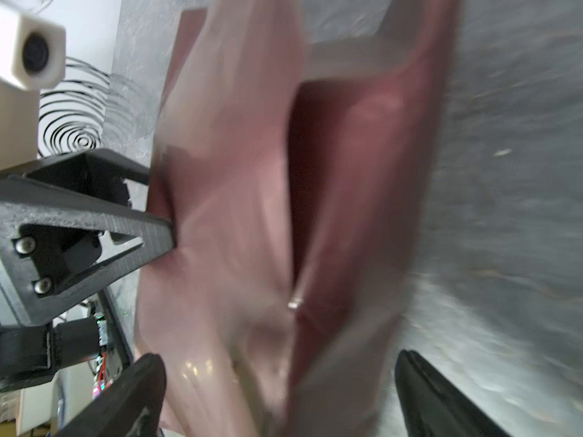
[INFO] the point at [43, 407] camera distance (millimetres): 706
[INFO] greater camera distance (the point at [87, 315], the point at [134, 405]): point at [87, 315]
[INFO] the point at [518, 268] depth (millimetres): 111
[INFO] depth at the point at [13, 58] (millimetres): 109
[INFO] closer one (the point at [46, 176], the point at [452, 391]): point at [452, 391]
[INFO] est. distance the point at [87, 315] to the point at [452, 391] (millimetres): 580
